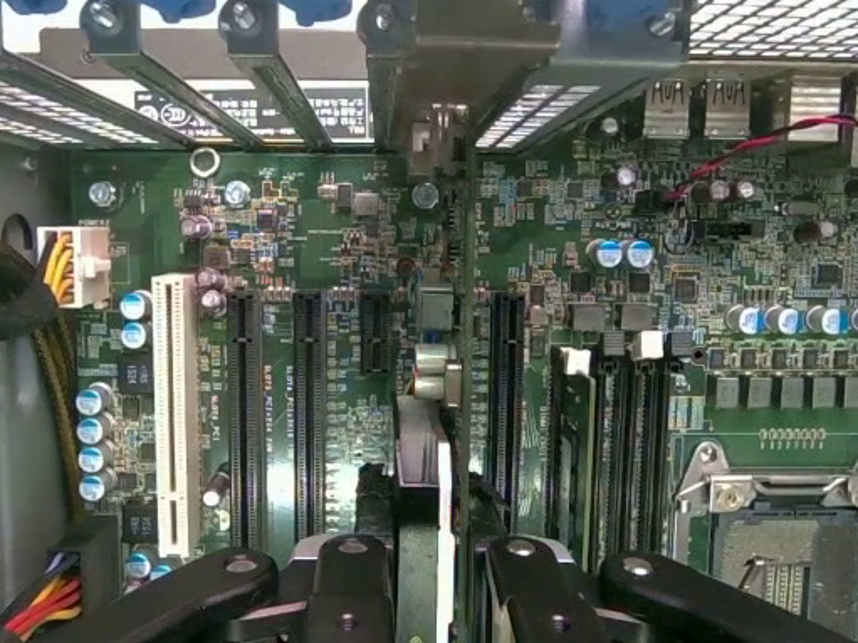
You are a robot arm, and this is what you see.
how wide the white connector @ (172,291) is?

1.3 centimetres.

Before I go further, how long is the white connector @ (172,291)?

8.6 centimetres.

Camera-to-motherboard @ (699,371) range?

21.2 centimetres.

